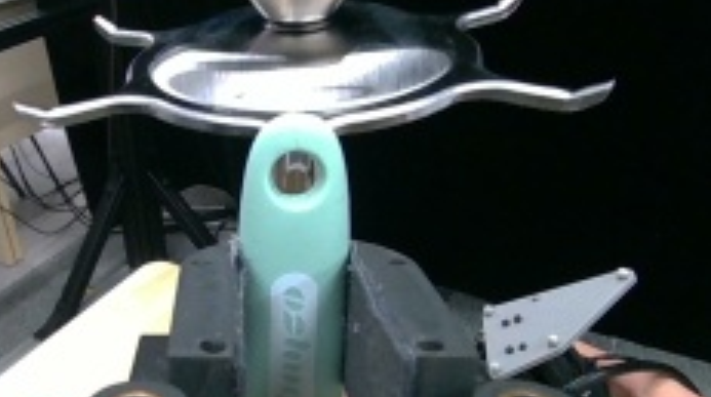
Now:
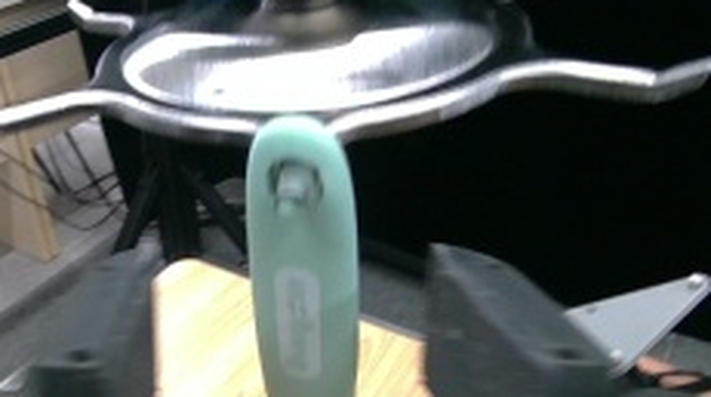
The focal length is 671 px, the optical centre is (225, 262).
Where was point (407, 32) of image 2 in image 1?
[383, 53]
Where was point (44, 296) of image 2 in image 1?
[7, 301]
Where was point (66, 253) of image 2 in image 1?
[29, 258]
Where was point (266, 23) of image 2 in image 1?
[269, 42]
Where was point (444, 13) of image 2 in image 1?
[412, 39]
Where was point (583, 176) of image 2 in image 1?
[532, 188]
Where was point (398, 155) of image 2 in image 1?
[358, 165]
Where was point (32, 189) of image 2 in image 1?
out of view
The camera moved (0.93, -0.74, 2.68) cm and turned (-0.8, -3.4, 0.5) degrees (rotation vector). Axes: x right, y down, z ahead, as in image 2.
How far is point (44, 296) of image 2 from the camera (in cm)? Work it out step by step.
In image 1: (7, 301)
Lens distortion: small
Corrected for the turn = (7, 301) rotated by (0.8, 3.4, -0.5) degrees = (51, 293)
Disparity in x = 51 - 44 = 7 px, too small to triangulate
Depth by eye ≈ 171.0 cm
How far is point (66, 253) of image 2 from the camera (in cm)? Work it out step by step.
In image 1: (29, 258)
Lens distortion: small
Corrected for the turn = (29, 258) rotated by (0.8, 3.4, -0.5) degrees = (71, 250)
Disparity in x = 71 - 66 = 5 px, too small to triangulate
Depth by eye ≈ 185.2 cm
